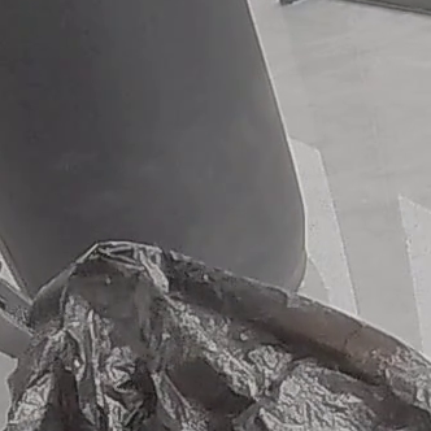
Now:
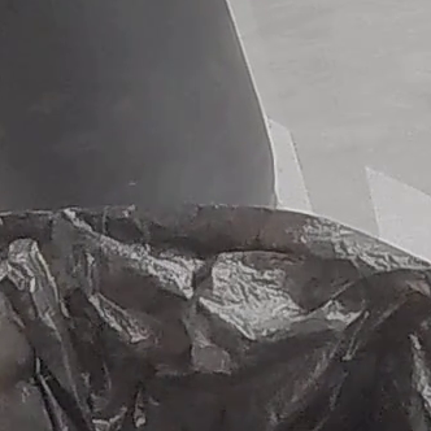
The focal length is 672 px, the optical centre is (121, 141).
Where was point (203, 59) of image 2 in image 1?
[234, 118]
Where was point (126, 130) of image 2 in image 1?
[151, 191]
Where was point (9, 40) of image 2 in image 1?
[31, 95]
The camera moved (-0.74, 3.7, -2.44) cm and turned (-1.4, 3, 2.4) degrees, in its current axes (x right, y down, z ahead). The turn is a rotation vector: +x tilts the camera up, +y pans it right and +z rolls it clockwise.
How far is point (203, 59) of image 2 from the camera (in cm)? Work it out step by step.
In image 1: (234, 118)
Lens distortion: small
With the camera's turn undone = (234, 118) rotated by (1.4, -3, -2.4) degrees = (197, 98)
Shift in y = 98 − 59 = 39 px
Pixels from centre = 98 − 141 = -43 px
Depth = (focal length × move down − pixels from centre × move ahead) / shift = (672 × 3.7 − (-43) × (-2.44)) / 39 = (2486.4 − 104.92) / 39 = 2381.48 / 39 = 61.1 cm
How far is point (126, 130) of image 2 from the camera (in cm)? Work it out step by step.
In image 1: (151, 191)
Lens distortion: small
With the camera's turn undone = (151, 191) rotated by (1.4, -3, -2.4) degrees = (118, 174)
Shift in y = 174 − 130 = 44 px
Pixels from centre = 174 − 141 = 33 px
Depth = (focal length × move down − pixels from centre × move ahead) / shift = (672 × 3.7 − 33 × (-2.44)) / 44 = (2486.4 − (-80.52)) / 44 = 2566.92 / 44 = 58.3 cm
